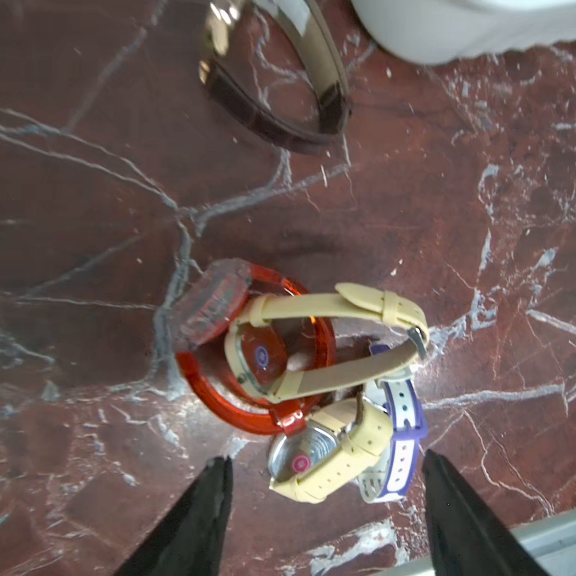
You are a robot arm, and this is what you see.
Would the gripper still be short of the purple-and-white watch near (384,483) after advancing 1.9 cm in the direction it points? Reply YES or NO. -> YES.
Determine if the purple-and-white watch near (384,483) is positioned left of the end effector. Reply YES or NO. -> NO.
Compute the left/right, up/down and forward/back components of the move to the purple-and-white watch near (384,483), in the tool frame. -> Right: 2.6 cm, down: 5.3 cm, forward: 3.1 cm.
